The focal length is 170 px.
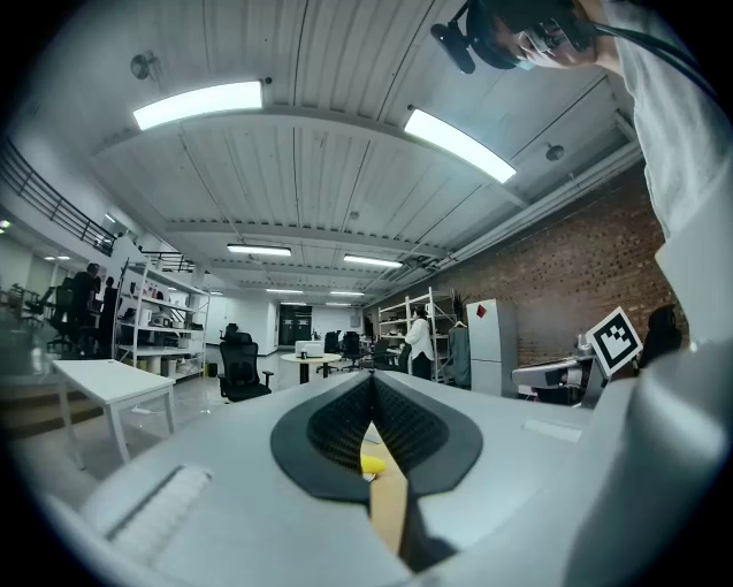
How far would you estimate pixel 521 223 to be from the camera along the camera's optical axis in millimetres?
1800

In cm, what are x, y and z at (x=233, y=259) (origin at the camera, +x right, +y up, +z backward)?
(-332.1, 83.1, -366.1)

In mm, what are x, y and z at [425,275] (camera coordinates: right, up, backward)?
(1527, 463, -4367)

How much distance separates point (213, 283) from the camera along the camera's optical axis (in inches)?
170.76

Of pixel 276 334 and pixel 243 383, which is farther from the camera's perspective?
pixel 276 334

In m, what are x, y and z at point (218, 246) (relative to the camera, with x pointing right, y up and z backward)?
(-3.196, 0.988, -3.001)

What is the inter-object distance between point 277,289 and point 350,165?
13.686ft

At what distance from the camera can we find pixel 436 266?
3527mm

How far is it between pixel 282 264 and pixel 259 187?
2.637 meters

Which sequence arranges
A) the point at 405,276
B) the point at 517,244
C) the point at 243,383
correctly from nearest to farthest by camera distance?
the point at 243,383 → the point at 517,244 → the point at 405,276

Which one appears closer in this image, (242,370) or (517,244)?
(242,370)

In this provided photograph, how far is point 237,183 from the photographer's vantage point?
1.623 meters

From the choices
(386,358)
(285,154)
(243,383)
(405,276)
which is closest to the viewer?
(285,154)

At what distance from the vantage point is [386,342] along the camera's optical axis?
12.458 feet

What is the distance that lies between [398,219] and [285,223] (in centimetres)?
182.1

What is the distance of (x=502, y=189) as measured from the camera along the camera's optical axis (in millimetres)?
1480

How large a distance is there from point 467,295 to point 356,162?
2.946m

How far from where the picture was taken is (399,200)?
2158 mm

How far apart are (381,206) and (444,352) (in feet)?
9.893

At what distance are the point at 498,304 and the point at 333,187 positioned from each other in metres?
2.628

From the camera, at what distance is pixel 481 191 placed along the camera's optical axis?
6.076 ft

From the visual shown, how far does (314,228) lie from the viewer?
108.35 inches
